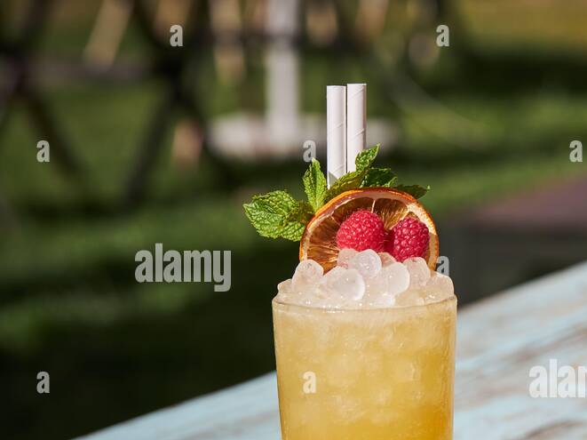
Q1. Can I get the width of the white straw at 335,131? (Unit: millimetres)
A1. Approx. 8 millimetres.

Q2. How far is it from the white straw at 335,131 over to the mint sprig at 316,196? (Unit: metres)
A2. Approx. 0.030 metres.

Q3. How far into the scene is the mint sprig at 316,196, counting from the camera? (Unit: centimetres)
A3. Approx. 116.0 centimetres.

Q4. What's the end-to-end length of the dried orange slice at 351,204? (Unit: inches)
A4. Approx. 2.2 inches.

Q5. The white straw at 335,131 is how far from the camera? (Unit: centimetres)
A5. Approx. 115.7 centimetres.

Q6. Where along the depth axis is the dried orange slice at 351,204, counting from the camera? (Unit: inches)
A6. Approx. 45.3 inches.

